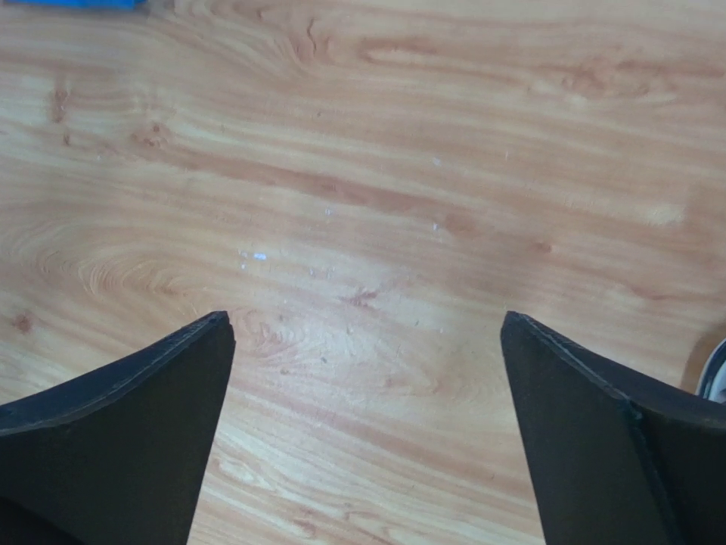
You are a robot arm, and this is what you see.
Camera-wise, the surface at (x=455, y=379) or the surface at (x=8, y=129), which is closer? The surface at (x=455, y=379) sits closer.
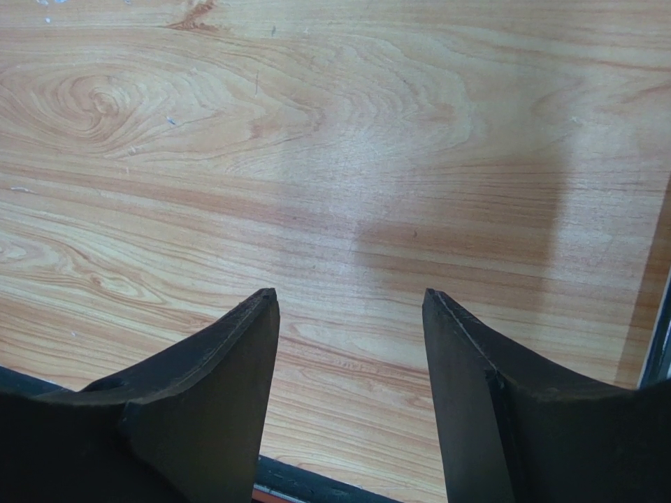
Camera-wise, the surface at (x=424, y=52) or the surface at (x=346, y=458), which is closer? The surface at (x=424, y=52) sits closer.
